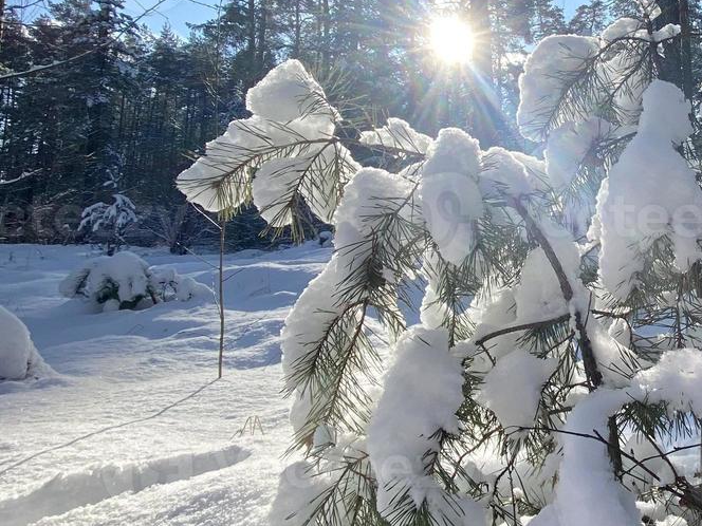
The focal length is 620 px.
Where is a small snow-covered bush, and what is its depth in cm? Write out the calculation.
Position in the image: (130, 283)
Edge pixels: (62, 281), (209, 288)
Apparent size = √((209 − 62)² + (288 − 281)²) = 147 px
Real size ≈ 112.4 cm
Distance = focal length × real size / apparent size = 620 × 112.4 / 147 = 474.1 cm
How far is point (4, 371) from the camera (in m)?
2.814
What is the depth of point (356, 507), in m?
0.949
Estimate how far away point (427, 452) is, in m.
0.814
